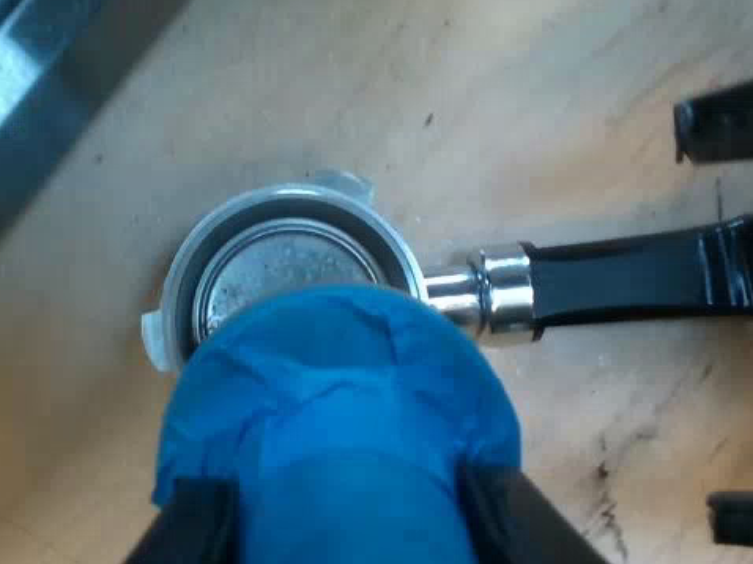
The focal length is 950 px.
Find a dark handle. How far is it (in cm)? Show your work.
Pixel: (741, 267)
Edge pixels: (664, 234), (671, 317)
Size in the image = sqrt((671 - 664)^2 + (317 - 234)^2) = 83 px
Physical size: about 2.1 cm
Distance = focal length * physical size / size in the image = 950 * 2.1 / 83 = 24.0 cm
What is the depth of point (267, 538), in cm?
9.3
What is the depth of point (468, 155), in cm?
26.2
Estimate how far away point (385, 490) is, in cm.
9.6
